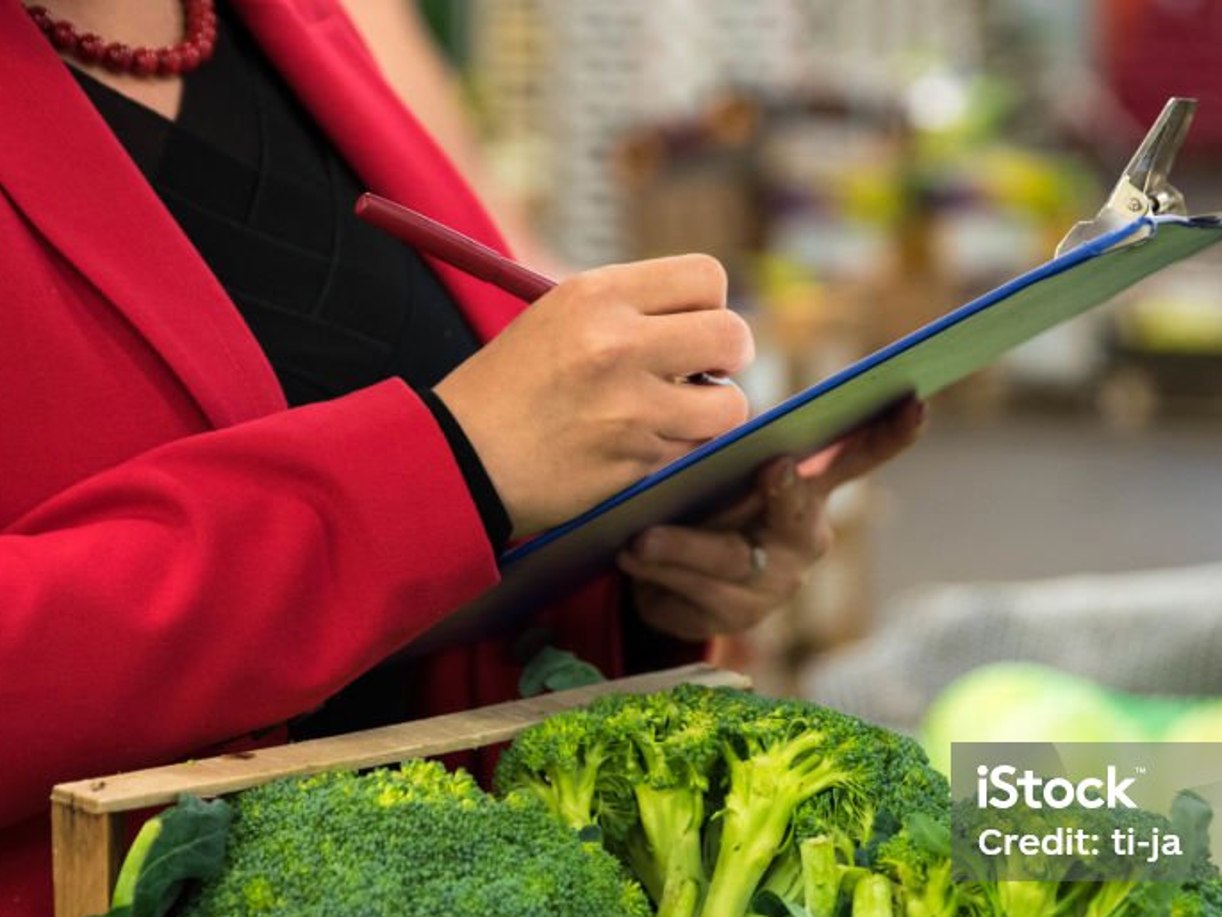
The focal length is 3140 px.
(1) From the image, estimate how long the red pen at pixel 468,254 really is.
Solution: 13.4 cm
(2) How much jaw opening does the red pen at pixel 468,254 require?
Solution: 1.1 cm
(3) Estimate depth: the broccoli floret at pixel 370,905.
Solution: 90.1 cm
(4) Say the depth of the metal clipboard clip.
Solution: 96.8 cm
